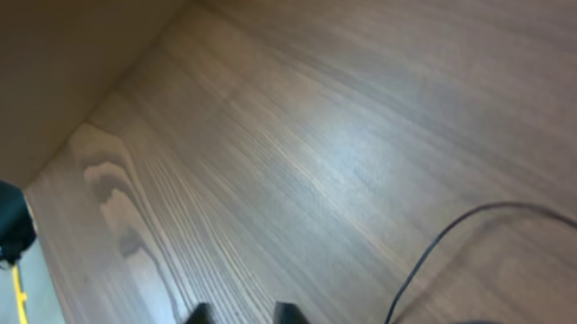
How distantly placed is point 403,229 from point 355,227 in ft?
0.167

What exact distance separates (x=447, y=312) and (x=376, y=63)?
304 mm

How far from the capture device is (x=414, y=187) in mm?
426

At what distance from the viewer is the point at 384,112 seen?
0.475m

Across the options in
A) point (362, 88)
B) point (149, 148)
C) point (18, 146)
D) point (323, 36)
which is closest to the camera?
point (362, 88)

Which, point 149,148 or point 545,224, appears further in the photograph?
point 149,148

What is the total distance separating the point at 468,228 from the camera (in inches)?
15.31

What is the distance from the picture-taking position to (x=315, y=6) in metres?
0.591

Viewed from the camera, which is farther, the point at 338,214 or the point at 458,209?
the point at 338,214

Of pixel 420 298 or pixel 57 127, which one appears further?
pixel 57 127

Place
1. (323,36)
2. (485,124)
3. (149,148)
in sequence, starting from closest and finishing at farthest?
(485,124), (323,36), (149,148)

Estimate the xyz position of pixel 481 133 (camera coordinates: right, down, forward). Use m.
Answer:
(0.200, -0.030, 0.422)

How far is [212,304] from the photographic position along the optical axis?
46.2 cm

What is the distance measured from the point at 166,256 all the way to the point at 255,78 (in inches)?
11.46

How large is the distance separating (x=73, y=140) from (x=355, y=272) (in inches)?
23.70

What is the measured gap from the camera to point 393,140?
1.500 feet

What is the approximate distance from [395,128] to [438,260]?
15.7 centimetres

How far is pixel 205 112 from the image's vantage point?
0.596 meters

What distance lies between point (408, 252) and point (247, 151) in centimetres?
24.8

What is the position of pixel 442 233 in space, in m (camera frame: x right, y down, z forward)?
(0.153, 0.072, 0.396)

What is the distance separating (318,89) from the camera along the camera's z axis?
0.529m

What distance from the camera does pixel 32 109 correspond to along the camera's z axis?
25.70 inches

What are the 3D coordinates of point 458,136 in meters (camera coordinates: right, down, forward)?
(0.180, -0.027, 0.430)
